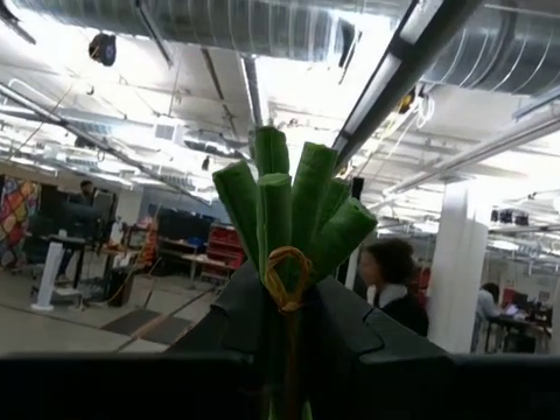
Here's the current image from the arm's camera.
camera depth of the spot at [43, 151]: 5.44 m
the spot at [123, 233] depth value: 5.83 m
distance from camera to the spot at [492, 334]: 5.30 m
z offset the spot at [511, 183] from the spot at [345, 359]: 4.99 m
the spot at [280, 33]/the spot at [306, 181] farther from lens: the spot at [280, 33]
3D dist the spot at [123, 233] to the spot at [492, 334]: 5.56 m
